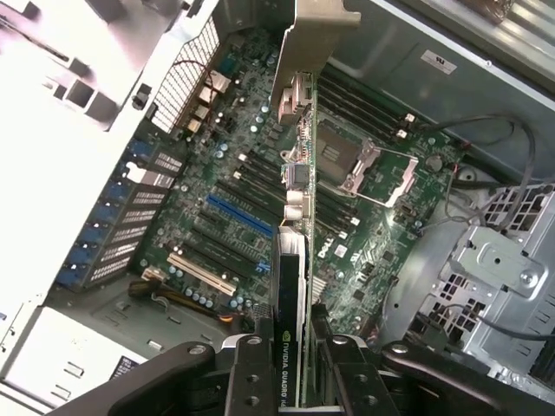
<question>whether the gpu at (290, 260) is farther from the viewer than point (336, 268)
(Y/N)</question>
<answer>N</answer>
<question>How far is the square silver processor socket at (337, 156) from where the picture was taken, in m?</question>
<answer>Approximately 0.403 metres</answer>
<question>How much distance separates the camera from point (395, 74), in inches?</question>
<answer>Approximately 14.0 inches</answer>
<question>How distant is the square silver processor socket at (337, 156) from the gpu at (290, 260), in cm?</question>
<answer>Approximately 29.0 centimetres</answer>
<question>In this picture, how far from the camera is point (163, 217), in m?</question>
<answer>Approximately 0.400 metres</answer>
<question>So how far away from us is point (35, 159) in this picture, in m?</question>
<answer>Approximately 0.413 metres</answer>
